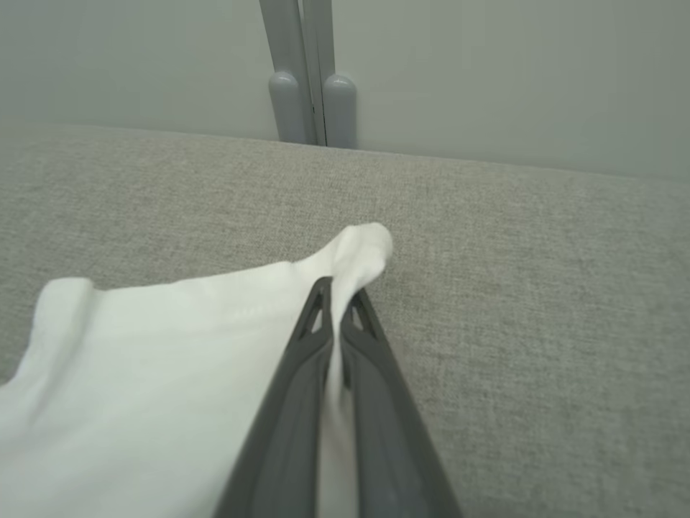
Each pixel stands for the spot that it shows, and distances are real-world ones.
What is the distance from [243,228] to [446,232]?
0.093m

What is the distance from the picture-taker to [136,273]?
145 mm

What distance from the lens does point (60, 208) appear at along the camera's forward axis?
16.6 cm

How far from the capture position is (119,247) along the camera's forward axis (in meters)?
0.153

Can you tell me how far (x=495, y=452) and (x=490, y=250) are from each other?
0.081 m

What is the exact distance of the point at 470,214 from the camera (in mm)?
170

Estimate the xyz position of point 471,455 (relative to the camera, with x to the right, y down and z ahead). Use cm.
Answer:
(3.9, 6.1, 11.2)

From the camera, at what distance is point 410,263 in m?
0.154

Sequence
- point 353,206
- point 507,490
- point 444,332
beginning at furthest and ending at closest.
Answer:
1. point 353,206
2. point 444,332
3. point 507,490

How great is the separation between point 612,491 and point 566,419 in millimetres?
22

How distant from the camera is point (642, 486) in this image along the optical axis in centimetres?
10.8

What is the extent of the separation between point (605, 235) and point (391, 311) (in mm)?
108

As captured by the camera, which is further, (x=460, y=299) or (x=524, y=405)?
(x=460, y=299)

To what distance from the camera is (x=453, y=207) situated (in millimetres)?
171

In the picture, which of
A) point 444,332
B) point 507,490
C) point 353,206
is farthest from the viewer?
point 353,206

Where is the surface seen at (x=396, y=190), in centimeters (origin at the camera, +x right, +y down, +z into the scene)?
(2.5, -3.3, 17.3)

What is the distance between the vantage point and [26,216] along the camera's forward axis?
164mm

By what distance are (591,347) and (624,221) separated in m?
0.072

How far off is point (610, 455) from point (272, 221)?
0.488ft

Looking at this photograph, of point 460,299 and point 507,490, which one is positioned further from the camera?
point 460,299

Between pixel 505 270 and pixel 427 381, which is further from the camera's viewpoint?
pixel 505 270

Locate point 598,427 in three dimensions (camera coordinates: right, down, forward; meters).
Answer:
(0.082, 0.055, 0.118)

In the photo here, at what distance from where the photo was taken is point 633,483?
4.29 inches
